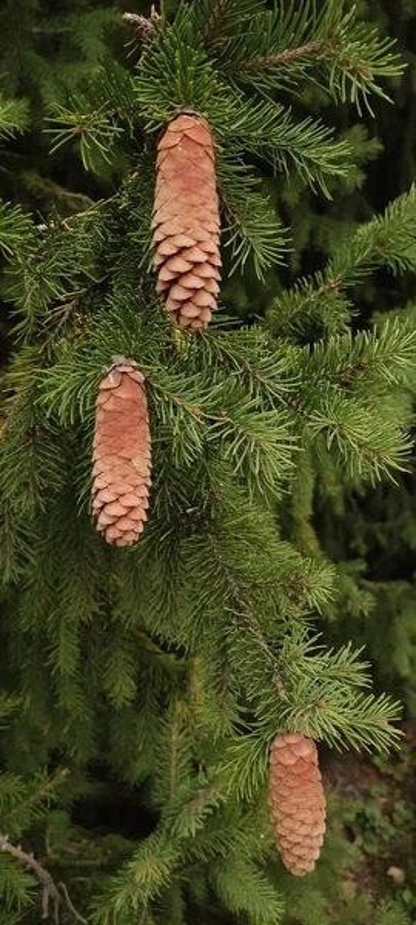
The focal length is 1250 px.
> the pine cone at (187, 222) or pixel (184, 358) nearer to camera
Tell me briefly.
It looks like the pine cone at (187, 222) is nearer.
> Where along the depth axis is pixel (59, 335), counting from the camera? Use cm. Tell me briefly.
Roughly 80.1cm from the viewpoint.
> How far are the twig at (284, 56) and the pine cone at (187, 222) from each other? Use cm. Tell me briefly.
I get 11.8cm.
